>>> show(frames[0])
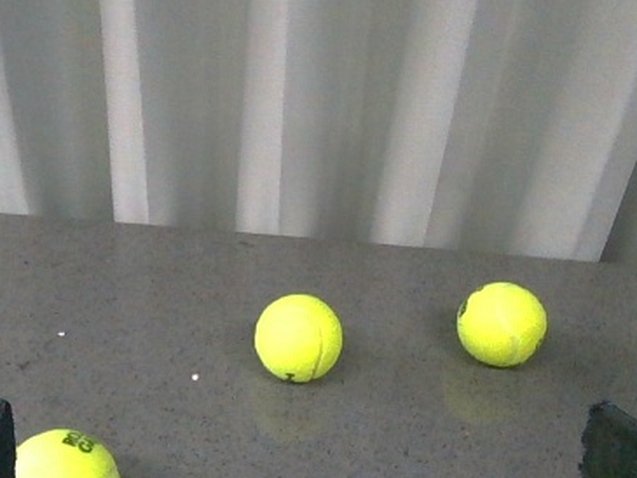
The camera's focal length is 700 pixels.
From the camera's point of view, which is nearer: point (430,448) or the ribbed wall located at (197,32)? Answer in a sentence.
When point (430,448) and the ribbed wall located at (197,32) are compared by distance to the camera, the closer is point (430,448).
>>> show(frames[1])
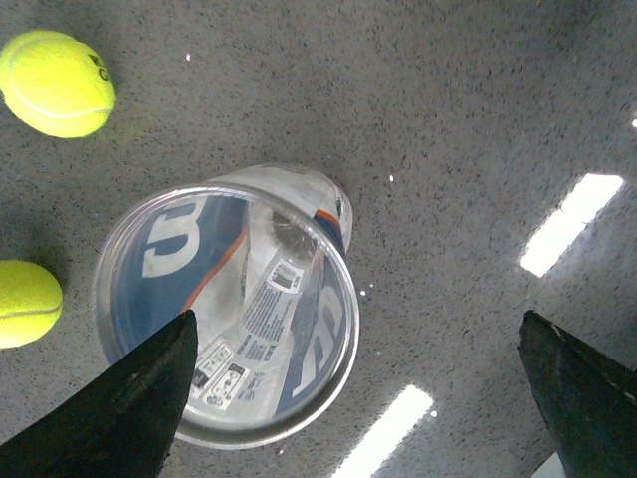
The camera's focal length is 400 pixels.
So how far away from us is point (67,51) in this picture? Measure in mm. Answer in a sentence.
Measured from the camera, point (67,51) is 253 mm away.
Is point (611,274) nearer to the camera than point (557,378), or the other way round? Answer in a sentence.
From the camera's viewpoint, the closer of point (557,378) and point (611,274) is point (557,378).
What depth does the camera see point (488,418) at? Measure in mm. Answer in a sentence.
From the viewpoint of this photo, point (488,418) is 332 mm away.
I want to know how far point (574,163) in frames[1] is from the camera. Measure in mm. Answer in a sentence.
The z-distance from the camera to point (574,163) in frames[1] is 294 mm.
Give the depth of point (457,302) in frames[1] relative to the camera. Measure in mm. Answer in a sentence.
The estimated depth of point (457,302) in frames[1] from the camera is 318 mm.
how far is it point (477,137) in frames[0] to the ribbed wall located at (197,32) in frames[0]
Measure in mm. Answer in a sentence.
The distance separating point (477,137) in frames[0] and the ribbed wall located at (197,32) in frames[0] is roughly 295 mm.
